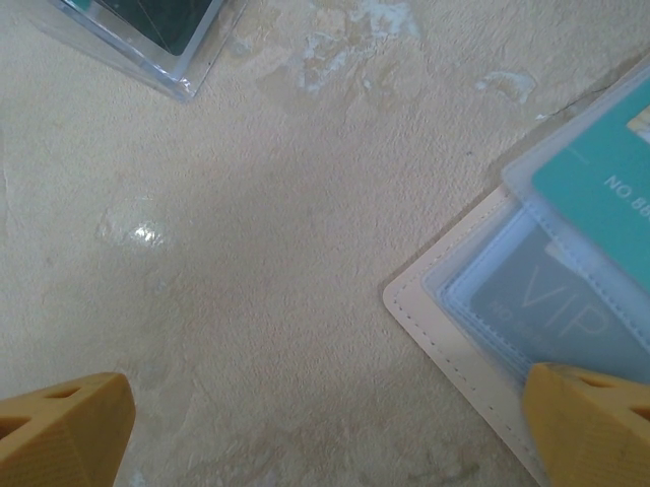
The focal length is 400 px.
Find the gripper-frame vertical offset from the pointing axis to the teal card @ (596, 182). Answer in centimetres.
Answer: up by 4.3cm
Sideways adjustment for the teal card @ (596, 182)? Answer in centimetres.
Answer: right by 6.5cm
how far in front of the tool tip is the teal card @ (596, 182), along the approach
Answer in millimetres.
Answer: around 22mm
